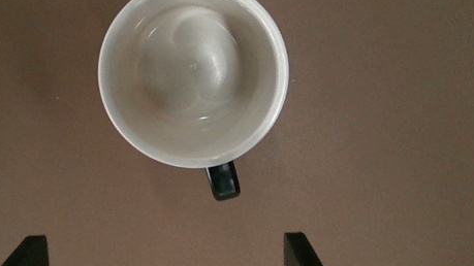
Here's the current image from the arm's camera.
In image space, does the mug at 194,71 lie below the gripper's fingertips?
No.
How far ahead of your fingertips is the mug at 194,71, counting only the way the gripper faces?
Approximately 5.0 in.
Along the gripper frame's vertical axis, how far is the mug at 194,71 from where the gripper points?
2.4 in up.
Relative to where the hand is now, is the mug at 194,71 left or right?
Right.
